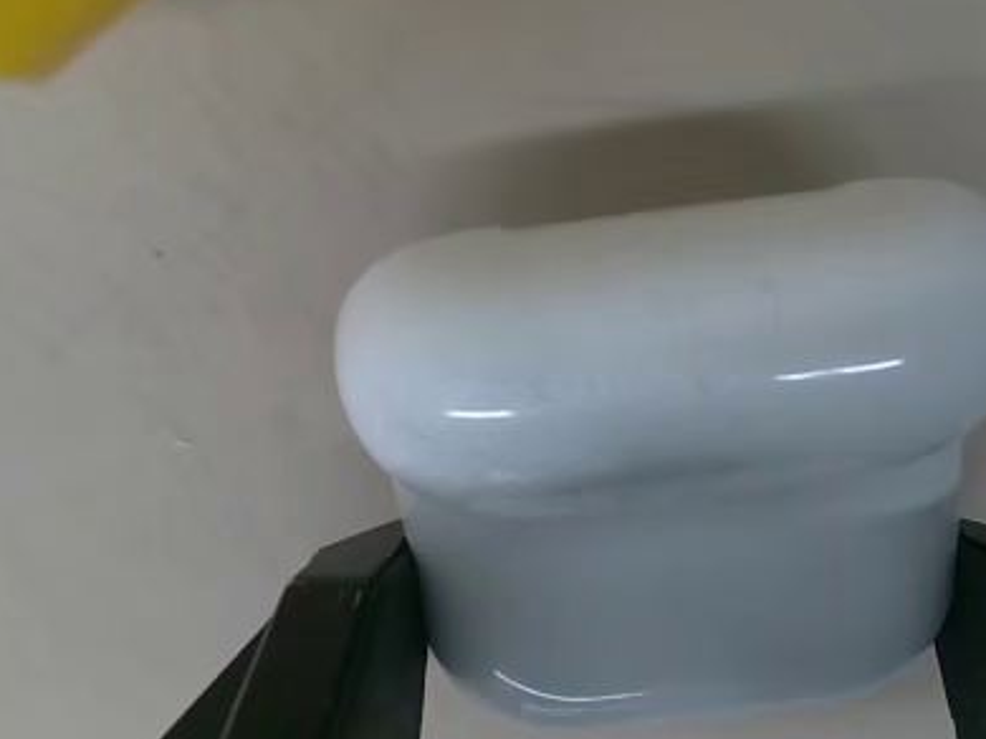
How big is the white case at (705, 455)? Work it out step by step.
Physical size ≈ 4.7 cm
Edge pixels: (397, 494), (982, 421)
Size in the image = √((982 − 397)² + (494 − 421)²) = 590 px
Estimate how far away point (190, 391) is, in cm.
9.7
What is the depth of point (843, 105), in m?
0.09
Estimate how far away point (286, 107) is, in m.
0.09
